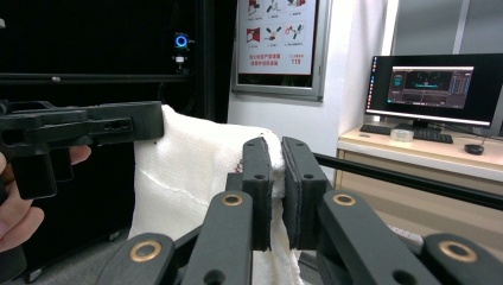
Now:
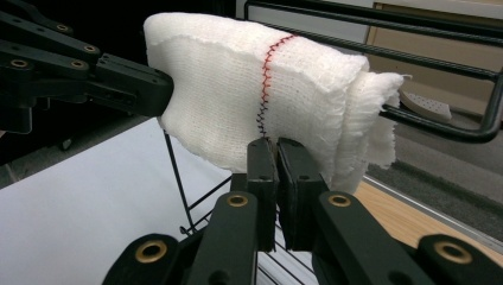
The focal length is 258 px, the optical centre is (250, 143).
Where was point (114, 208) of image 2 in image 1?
out of view
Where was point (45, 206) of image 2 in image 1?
out of view
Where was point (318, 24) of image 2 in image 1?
hidden
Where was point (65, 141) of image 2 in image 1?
[34, 272]
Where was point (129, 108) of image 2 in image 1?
moved
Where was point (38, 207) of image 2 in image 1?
out of view
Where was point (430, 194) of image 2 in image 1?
out of view
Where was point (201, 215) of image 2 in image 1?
out of view
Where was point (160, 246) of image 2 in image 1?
on the gripper
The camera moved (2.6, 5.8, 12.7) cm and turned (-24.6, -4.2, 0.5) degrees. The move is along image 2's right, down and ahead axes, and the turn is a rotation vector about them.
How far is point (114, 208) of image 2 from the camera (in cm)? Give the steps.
Same point in image 1: out of view, so can't triangulate
Depth ≈ 37.5 cm
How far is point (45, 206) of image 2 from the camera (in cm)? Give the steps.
Same point in image 1: out of view, so can't triangulate
Depth ≈ 37.9 cm
